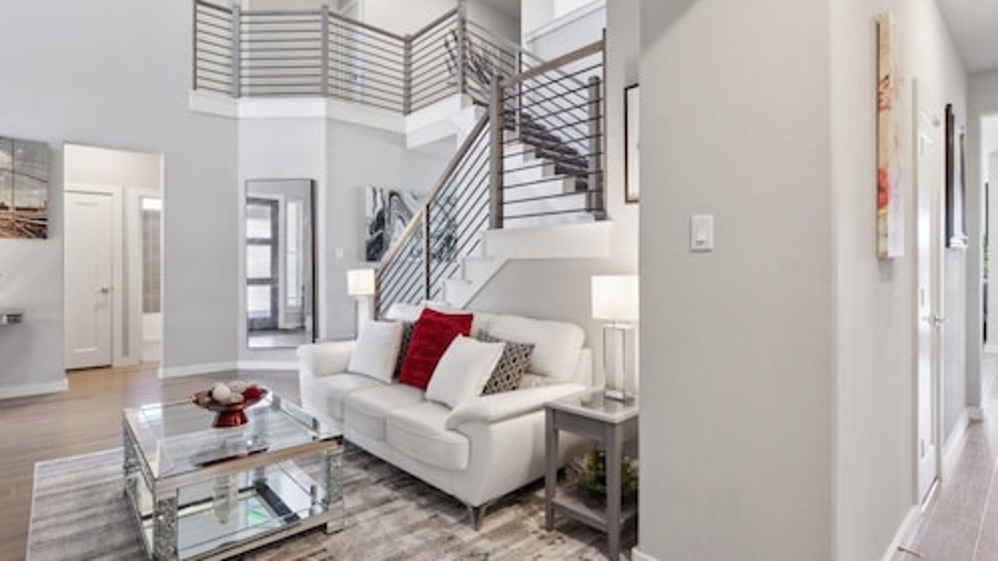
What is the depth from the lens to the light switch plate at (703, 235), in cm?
182.4
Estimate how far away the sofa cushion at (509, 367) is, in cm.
296.9
